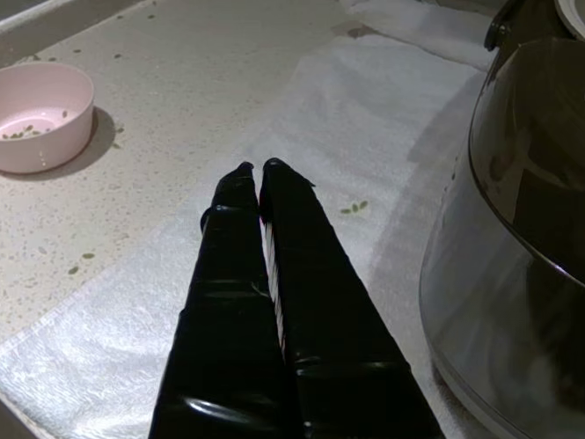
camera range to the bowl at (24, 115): 19.8 in.
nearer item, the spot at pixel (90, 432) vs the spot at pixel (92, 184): The spot at pixel (90, 432).
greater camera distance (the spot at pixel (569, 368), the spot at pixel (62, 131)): The spot at pixel (62, 131).
